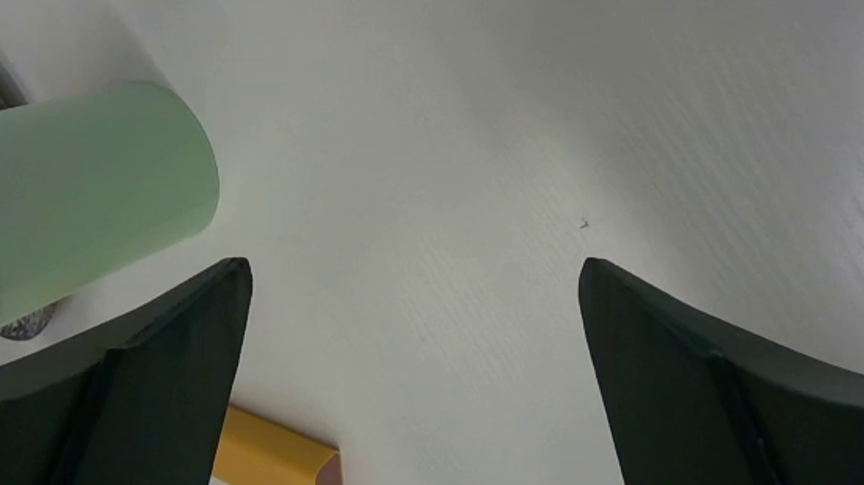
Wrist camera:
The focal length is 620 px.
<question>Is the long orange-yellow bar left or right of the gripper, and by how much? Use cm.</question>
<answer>8.4 to the left</answer>
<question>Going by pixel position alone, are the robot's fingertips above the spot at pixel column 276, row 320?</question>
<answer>yes</answer>
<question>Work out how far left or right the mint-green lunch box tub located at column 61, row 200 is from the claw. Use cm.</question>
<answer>17.1 to the left</answer>
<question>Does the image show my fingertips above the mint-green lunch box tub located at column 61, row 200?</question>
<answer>no</answer>
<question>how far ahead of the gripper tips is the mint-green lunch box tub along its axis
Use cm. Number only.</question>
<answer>10.5</answer>
